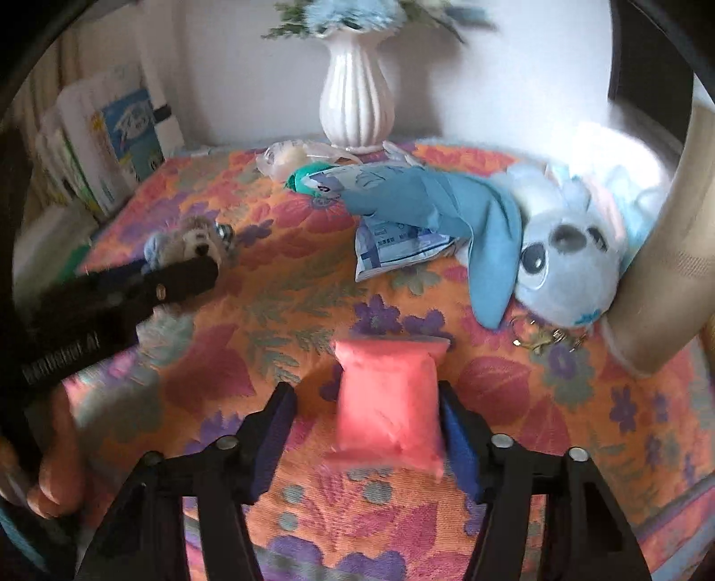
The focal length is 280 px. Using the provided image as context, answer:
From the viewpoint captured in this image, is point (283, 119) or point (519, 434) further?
point (283, 119)

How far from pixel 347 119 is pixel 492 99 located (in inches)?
9.50

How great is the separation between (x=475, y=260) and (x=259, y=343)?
0.124 meters

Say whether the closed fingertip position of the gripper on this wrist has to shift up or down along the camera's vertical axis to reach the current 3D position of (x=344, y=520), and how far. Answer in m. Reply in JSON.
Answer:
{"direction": "down", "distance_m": 0.045}

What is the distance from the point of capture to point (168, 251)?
0.124 metres

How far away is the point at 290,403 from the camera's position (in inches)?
4.29

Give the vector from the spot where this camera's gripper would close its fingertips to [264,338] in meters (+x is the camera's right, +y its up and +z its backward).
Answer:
(-0.053, 0.024, -0.014)

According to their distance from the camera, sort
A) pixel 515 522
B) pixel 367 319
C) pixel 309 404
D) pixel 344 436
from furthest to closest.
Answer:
pixel 367 319 > pixel 309 404 > pixel 344 436 > pixel 515 522

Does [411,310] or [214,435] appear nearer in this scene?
[214,435]

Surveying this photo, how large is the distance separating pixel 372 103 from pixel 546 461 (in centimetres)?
33.7

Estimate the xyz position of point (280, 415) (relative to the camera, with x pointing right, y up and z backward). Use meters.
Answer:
(-0.030, -0.037, -0.096)

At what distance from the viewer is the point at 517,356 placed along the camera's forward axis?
0.127 meters

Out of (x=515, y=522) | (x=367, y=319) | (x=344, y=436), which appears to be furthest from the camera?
(x=367, y=319)

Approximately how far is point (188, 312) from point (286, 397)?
0.350 ft

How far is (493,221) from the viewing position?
0.129 metres

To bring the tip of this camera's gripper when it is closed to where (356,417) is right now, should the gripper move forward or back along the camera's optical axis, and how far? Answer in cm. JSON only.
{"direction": "back", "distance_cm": 3.5}

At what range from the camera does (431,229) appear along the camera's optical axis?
5.47 inches

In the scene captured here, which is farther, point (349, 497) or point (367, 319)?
point (367, 319)

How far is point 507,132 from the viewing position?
320 mm

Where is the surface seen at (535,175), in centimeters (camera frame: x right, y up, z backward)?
(12.7, 10.3, -15.1)

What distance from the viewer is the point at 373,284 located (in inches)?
6.40

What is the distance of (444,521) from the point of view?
0.278 feet

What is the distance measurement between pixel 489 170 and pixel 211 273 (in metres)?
0.303

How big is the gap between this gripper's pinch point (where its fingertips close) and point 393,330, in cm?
3.6

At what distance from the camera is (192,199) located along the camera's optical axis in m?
0.265

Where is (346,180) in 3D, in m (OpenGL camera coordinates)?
(-0.008, 0.085, -0.158)

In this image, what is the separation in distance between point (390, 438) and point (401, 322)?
0.233 ft
